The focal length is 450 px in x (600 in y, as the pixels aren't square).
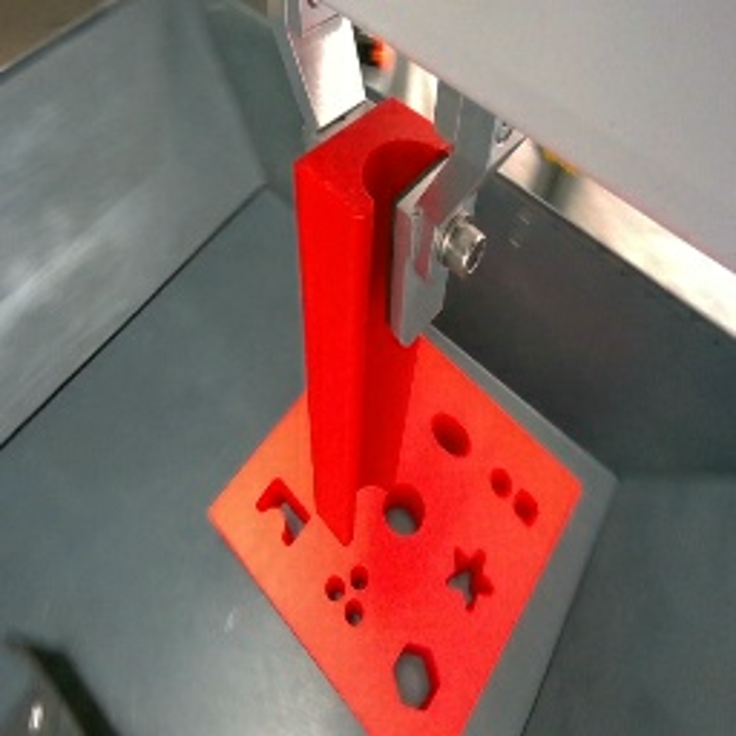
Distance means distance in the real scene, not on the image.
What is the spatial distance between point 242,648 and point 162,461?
159 millimetres

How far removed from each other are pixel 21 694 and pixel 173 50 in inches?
20.21

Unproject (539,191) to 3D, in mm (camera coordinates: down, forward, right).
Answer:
(-128, 432, 173)

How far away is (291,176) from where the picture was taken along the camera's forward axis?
0.56 metres

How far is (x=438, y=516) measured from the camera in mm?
378

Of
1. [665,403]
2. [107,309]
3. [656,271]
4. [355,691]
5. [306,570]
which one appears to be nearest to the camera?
[355,691]

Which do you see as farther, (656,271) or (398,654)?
(656,271)

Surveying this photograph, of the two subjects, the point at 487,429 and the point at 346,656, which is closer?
the point at 346,656

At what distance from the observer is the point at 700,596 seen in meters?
0.33

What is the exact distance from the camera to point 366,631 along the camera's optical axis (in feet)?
1.12

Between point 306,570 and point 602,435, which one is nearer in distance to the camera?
point 306,570

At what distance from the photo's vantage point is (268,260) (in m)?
0.55

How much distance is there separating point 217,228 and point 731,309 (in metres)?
0.55

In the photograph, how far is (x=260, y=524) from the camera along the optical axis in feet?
1.22

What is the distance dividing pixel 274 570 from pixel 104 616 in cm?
16.2

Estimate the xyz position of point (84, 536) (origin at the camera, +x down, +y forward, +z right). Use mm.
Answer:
(117, 414, -256)

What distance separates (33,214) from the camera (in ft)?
1.49

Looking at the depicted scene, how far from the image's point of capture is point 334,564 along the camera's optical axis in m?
0.36

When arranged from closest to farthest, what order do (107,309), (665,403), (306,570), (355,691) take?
(355,691), (306,570), (665,403), (107,309)

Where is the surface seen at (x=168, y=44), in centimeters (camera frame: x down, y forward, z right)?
(-28.6, 52.4, -22.6)

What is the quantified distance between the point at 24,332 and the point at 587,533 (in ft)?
1.89

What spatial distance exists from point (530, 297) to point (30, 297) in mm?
499

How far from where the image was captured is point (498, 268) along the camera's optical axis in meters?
0.44
